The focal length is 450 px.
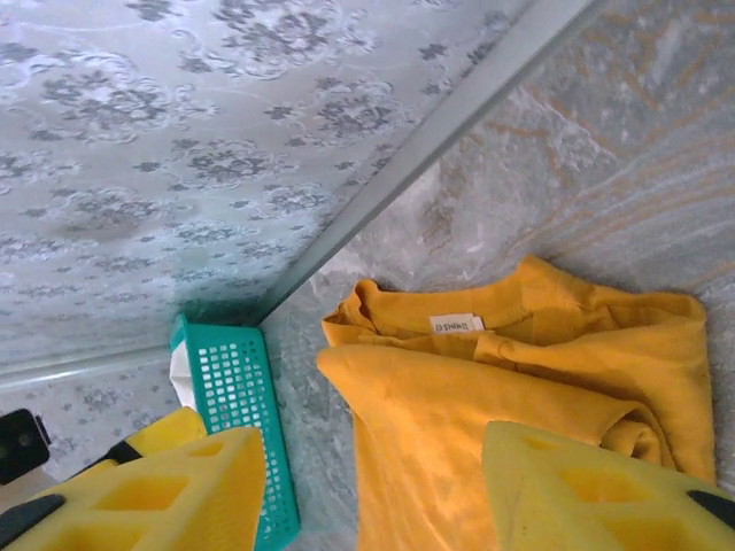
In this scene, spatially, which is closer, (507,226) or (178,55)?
(178,55)

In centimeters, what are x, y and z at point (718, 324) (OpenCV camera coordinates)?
(11.3, 1.6, 14.4)

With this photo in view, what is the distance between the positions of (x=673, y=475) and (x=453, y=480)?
0.538 ft

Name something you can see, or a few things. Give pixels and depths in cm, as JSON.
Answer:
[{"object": "back wall", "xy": [230, 149], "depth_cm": 26.6}, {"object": "teal basket", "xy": [236, 402], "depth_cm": 57.2}]

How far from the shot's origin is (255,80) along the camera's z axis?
0.215 m

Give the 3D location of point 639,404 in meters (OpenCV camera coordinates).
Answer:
(0.091, 0.043, 0.149)

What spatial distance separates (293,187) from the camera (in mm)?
336

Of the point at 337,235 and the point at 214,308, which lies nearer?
the point at 337,235

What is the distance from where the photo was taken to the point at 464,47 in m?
0.227

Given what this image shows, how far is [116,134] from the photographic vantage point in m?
0.227

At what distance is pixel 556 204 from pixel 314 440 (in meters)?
0.403

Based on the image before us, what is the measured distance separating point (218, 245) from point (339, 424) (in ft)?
0.671

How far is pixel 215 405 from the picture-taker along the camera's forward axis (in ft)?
1.813

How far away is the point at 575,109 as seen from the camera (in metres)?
0.178

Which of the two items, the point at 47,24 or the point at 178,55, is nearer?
the point at 47,24

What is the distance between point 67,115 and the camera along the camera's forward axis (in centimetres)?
20.5

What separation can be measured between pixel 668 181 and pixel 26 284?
0.472m

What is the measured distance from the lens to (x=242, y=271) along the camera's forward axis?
1.679 ft
